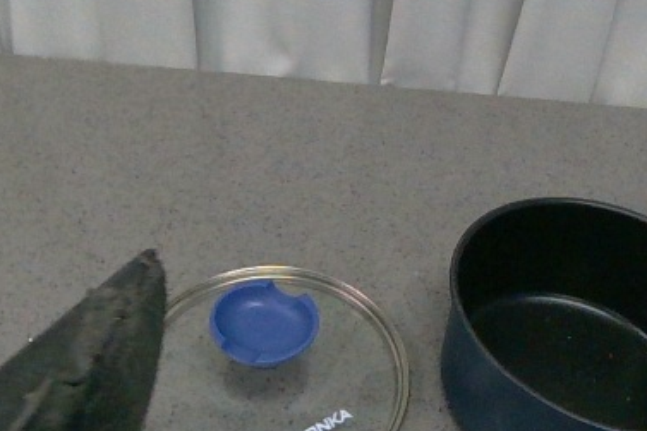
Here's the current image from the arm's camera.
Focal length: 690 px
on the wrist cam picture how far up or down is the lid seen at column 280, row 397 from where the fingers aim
10.2 inches down
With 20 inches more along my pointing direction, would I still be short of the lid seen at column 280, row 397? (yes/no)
no
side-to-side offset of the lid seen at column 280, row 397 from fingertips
1.9 inches left
